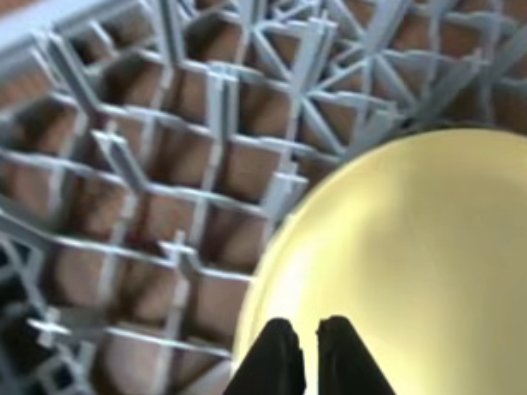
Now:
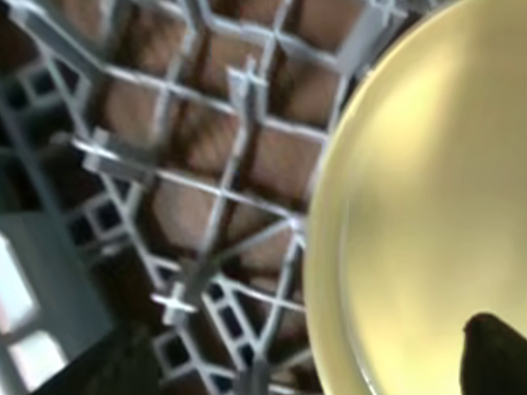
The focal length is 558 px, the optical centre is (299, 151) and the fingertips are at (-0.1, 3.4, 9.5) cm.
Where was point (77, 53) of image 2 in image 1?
[30, 232]
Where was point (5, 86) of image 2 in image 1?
out of view
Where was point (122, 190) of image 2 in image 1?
[74, 351]
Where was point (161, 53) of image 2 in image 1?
[106, 218]
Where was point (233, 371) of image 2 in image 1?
out of view
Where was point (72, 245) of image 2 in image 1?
out of view
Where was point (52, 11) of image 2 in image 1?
[6, 206]
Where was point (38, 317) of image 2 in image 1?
out of view
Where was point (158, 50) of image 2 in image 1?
[102, 215]
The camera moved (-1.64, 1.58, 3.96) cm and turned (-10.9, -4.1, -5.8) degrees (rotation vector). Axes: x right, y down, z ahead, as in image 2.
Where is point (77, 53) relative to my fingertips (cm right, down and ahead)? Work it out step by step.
In image 1: (30, 232)
Lens distortion: small
Corrected for the turn = (30, 232) rotated by (10.9, 4.1, 5.8) degrees = (78, 100)
Parallax in y = 100 - 53 = 47 px
Pixels from centre = 100 - 151 = -51 px
Depth = (focal length * move down - pixels from centre * move ahead) / parallax = (558 * 1.58 - (-51) * 3.96) / 47 = (881.64 - (-201.96)) / 47 = 1083.6 / 47 = 23.1 cm
Right of the camera = (x - centre x) * depth / focal length = (77 - 299) * 23.1 / 558 = -9.2 cm
Down from the camera = (y - centre y) * depth / focal length = (53 - 151) * 23.1 / 558 = -4.1 cm
Offset = (right, down, depth) - fingertips = (-9.2, -4.1, 23.1) - (-0.1, 3.4, 9.5) = (-9.1, -7.5, 13.6) cm
Between the fingers? no
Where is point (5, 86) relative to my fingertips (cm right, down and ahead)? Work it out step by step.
In image 1: out of view, so can't triangulate
Depth by eye ≈ 25.1 cm
Right of the camera = (x - centre x) * depth / focal length = (5 - 299) * 25.1 / 558 = -13.2 cm
Down from the camera = (y - centre y) * depth / focal length = (86 - 151) * 25.1 / 558 = -2.9 cm
Offset = (right, down, depth) - fingertips = (-13.2, -2.9, 25.1) - (-0.1, 3.4, 9.5) = (-13.1, -6.3, 15.6) cm
Between the fingers? no
